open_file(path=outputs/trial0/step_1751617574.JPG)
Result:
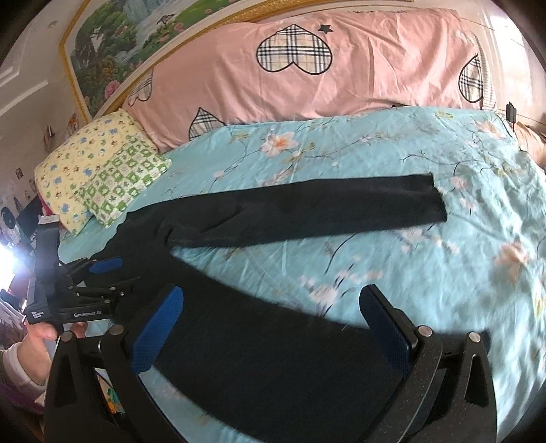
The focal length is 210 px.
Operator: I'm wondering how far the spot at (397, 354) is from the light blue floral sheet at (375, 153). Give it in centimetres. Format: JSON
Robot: {"answer_cm": 33.6}
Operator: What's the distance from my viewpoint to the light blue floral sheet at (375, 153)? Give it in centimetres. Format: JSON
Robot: {"answer_cm": 31.6}
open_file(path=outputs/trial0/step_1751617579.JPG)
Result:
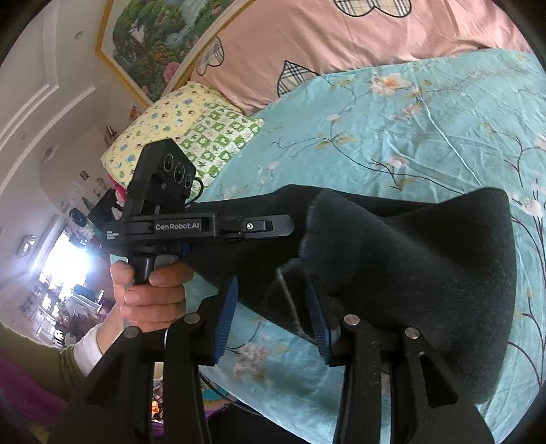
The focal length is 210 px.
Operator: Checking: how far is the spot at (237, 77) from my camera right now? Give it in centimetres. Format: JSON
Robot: {"answer_cm": 62.2}
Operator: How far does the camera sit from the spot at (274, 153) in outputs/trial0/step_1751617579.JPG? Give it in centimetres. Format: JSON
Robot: {"answer_cm": 46.5}
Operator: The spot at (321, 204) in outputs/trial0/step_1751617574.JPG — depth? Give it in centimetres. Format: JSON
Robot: {"answer_cm": 25.5}
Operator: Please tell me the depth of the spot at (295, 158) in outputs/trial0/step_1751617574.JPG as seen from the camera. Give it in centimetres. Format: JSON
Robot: {"answer_cm": 41.1}
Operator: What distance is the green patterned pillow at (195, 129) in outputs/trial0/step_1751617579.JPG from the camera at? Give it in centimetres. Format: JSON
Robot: {"answer_cm": 64.8}
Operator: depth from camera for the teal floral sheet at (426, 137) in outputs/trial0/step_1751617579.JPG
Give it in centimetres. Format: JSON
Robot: {"answer_cm": 20.2}
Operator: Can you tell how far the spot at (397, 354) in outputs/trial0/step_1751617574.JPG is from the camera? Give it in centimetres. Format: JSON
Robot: {"answer_cm": 6.1}
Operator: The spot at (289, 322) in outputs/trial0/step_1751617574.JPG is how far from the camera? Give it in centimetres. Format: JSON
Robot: {"answer_cm": 16.1}
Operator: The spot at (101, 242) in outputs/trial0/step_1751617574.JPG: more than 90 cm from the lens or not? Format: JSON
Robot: {"answer": false}
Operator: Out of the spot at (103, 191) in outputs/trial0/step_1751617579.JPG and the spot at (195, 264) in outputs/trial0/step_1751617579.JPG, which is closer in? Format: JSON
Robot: {"answer": "spot at (195, 264) in outputs/trial0/step_1751617579.JPG"}
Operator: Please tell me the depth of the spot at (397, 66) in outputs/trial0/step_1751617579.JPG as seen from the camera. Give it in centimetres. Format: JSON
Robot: {"answer_cm": 34.7}
